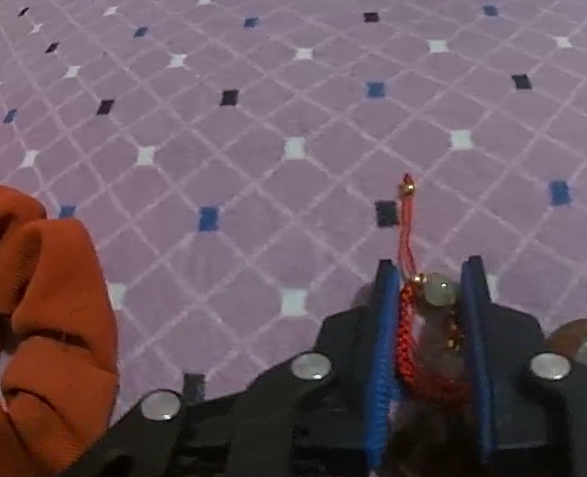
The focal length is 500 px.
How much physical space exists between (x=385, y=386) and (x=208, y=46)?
0.165m

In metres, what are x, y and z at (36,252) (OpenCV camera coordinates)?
(-0.066, 0.006, 0.115)

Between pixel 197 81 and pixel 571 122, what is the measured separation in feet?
0.465

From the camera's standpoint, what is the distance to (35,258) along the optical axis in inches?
4.51

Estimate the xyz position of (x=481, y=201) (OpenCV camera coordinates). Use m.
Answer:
(0.055, -0.010, 0.139)

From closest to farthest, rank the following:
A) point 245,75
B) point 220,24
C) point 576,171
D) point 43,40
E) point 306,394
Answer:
point 306,394
point 576,171
point 245,75
point 220,24
point 43,40

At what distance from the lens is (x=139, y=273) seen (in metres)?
0.147

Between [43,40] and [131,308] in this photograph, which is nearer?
[131,308]

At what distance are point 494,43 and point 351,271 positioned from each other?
11.4cm

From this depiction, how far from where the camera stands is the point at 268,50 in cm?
19.3

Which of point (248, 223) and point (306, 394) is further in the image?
point (248, 223)

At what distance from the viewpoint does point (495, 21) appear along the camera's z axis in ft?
0.602

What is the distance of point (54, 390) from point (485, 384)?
0.325 ft

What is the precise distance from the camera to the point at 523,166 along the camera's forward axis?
142 millimetres

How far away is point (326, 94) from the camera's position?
17.3 cm

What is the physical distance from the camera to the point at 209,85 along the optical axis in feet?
0.607

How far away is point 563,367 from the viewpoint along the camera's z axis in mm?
73
